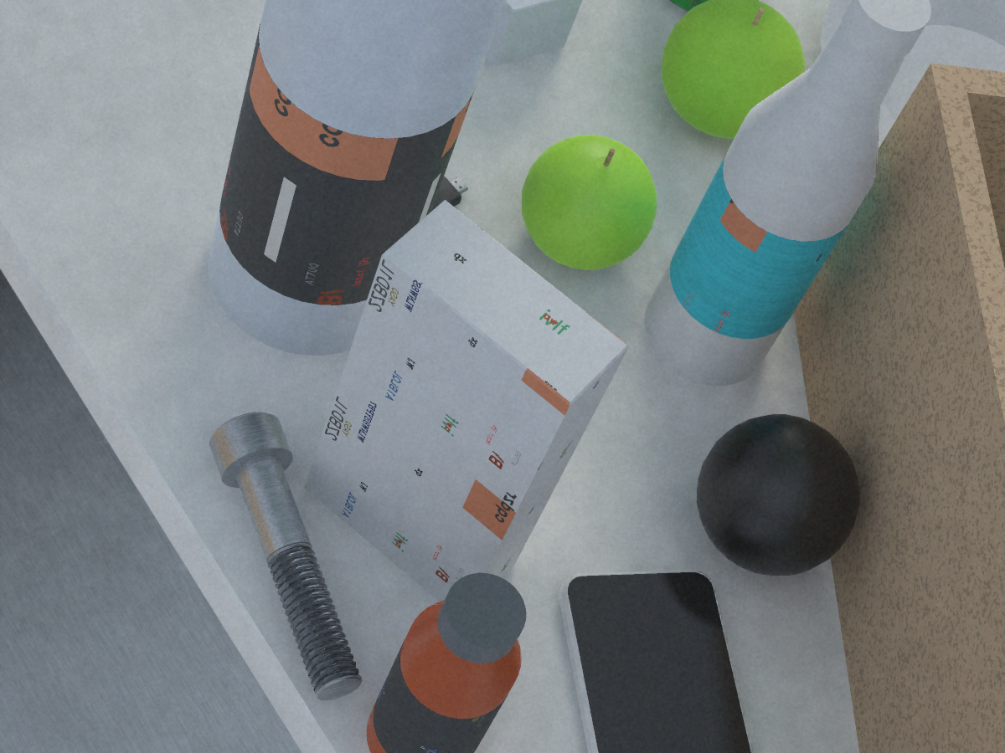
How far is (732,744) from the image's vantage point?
905 millimetres

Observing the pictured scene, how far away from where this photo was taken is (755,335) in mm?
979

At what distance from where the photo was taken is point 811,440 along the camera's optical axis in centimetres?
92.3

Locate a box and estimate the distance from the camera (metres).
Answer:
(458, 403), 0.818 metres

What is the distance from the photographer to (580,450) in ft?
3.200

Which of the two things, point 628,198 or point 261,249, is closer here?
point 261,249

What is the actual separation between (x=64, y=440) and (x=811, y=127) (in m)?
1.035

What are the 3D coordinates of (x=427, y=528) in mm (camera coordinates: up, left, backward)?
(-61, 30, -887)

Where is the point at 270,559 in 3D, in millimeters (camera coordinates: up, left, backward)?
(-74, 94, -889)

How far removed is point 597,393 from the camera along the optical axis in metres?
0.808

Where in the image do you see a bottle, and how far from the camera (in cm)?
(451, 671), 79.8 cm

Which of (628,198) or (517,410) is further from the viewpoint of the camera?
(628,198)

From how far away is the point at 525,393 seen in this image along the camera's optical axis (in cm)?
78.7

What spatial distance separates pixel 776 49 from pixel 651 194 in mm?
109

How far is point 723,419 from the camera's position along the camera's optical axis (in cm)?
100.3

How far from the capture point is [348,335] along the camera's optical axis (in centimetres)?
96.2

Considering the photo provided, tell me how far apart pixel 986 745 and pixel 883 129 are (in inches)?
15.56

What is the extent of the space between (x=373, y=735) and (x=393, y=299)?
182mm

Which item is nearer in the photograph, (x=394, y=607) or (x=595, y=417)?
(x=394, y=607)
